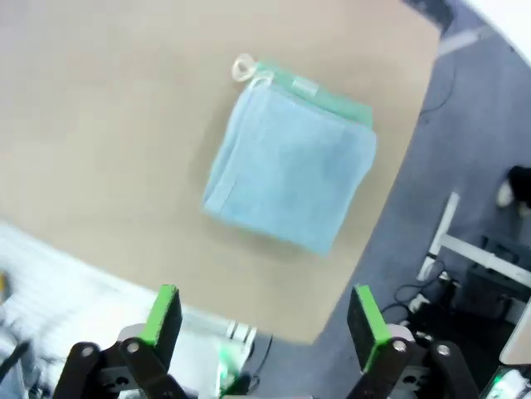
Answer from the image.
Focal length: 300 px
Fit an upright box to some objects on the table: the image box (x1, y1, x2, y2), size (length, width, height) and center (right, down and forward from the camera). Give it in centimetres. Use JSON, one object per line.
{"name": "light blue towel", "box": [204, 82, 376, 254], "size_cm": [18.0, 17.5, 5.5], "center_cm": [3.0, -4.2, 38.2]}
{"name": "green towel", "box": [256, 62, 373, 130], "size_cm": [17.3, 3.5, 2.4], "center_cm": [6.8, -14.2, 38.7]}

